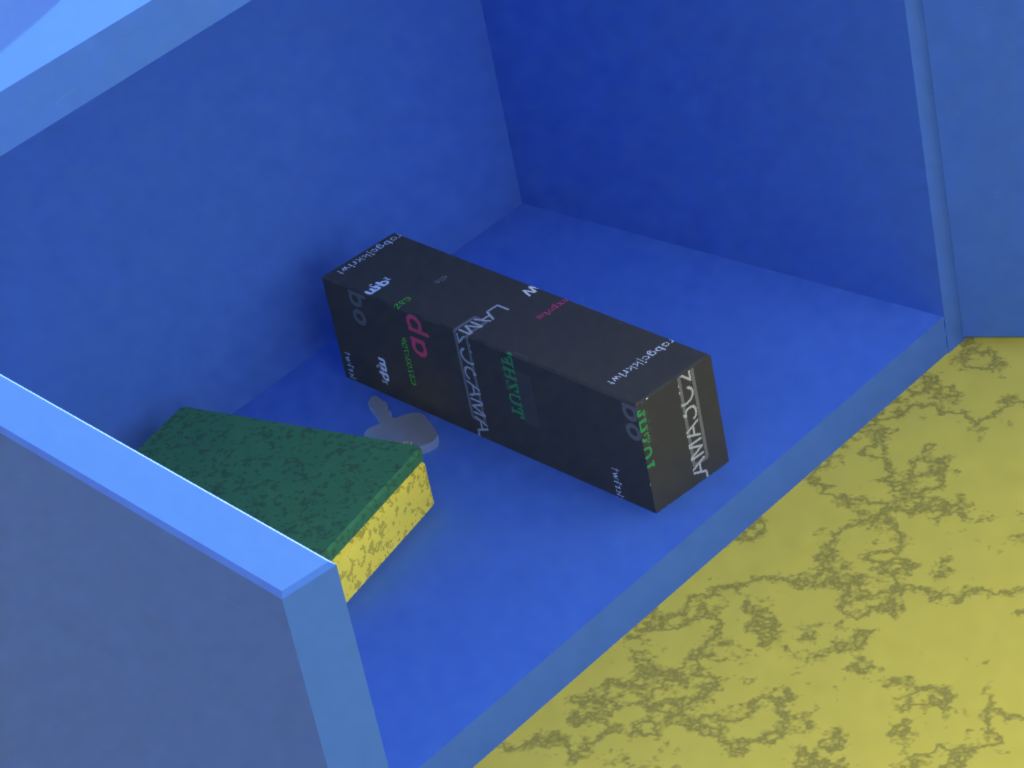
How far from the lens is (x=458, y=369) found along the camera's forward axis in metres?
1.202

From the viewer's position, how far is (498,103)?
1338mm

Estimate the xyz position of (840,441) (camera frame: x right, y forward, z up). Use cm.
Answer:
(12.4, 119.5, -2.2)

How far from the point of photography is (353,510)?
3.736 ft

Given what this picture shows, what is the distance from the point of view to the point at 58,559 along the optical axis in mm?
711

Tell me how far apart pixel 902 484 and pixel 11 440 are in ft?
1.752

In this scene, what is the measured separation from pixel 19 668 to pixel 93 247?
438mm

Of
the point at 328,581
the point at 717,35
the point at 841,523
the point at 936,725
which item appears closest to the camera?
the point at 328,581

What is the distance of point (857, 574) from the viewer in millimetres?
1126

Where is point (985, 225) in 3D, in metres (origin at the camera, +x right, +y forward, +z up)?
(0.180, 1.208, 0.060)

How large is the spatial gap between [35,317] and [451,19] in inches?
9.30

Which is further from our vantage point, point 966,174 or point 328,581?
point 966,174

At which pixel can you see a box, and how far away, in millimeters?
(529, 370), 1165 millimeters

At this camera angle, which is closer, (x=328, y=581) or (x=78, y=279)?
(x=328, y=581)

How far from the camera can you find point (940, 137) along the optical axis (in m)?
1.192

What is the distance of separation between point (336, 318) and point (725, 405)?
0.161 meters

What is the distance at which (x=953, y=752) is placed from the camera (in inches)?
40.76

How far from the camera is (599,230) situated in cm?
133.3
